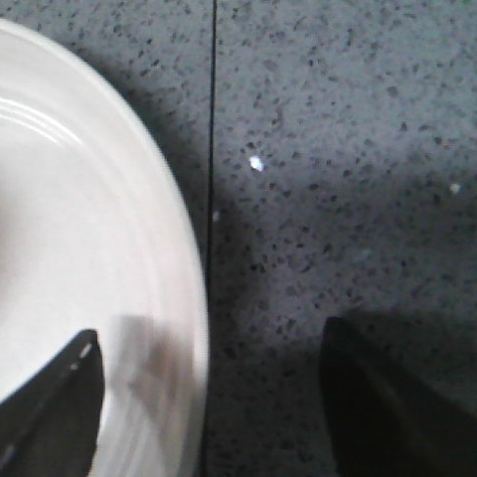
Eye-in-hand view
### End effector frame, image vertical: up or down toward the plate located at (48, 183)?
up

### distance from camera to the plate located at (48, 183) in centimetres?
approx. 14.4 centimeters

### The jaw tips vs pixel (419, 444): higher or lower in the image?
higher

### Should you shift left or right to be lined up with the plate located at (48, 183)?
left

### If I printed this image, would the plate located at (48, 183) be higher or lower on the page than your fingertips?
higher

